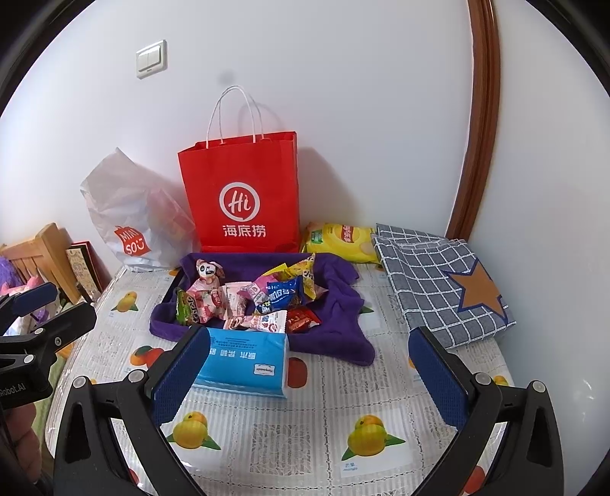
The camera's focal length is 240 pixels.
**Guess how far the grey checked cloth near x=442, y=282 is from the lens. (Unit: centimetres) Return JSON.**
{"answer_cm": 44.5}

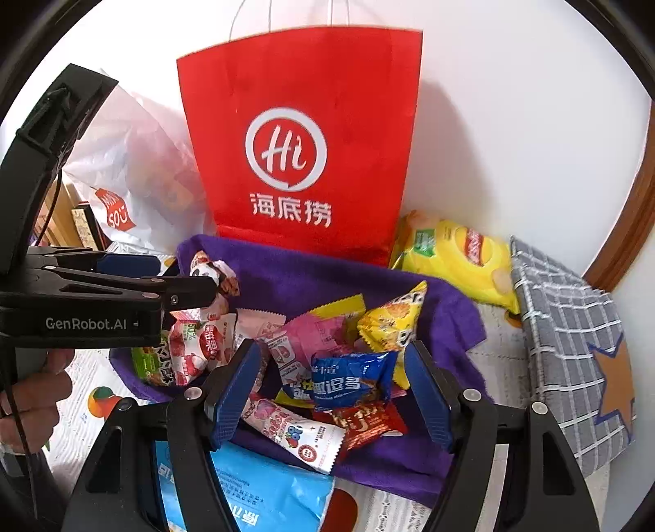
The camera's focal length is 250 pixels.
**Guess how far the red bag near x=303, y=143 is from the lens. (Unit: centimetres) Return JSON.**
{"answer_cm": 19.7}

